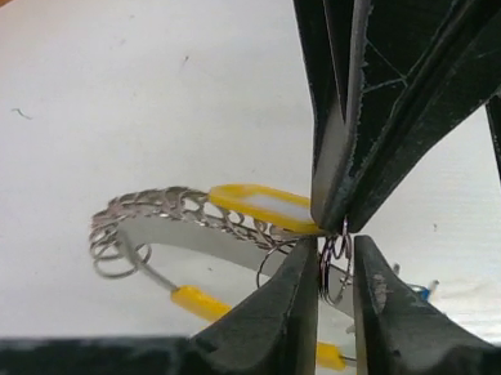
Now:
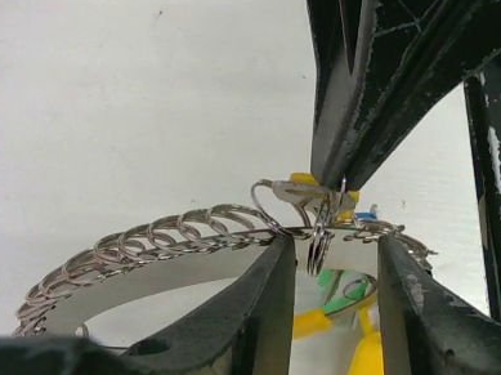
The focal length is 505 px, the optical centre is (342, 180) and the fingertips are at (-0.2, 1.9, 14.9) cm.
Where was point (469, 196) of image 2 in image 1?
[499, 214]
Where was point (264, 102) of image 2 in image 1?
[291, 138]
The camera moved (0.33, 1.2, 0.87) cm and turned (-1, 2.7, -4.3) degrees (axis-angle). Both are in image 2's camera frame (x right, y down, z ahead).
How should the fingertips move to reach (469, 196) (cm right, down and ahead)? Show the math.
Match in image 1: (499, 214)
Lens distortion: small
Corrected for the turn = (499, 214) rotated by (1, -2.7, 4.3) degrees = (471, 215)
Disparity in y = 215 − 196 = 19 px
Pixels from centre = 215 − 180 = 35 px
Depth = (focal length × move down − pixels from centre × move ahead) / disparity = (505 × 1.2 − 35 × 0.87) / 19 = (606 − 30.45) / 19 = 575.55 / 19 = 30.3 cm
Right of the camera = (x − centre x) × depth / focal length = (469 − 342) × 30.3 / 505 = 7.6 cm
Down from the camera = (y − centre y) × depth / focal length = (196 − 180) × 30.3 / 505 = 1.0 cm
From the fingertips = (right, down, depth) − fingertips = (7.6, 1.0, 30.3) − (-0.2, 1.9, 14.9) = (7.8, -0.9, 15.4) cm
Between the fingers? no
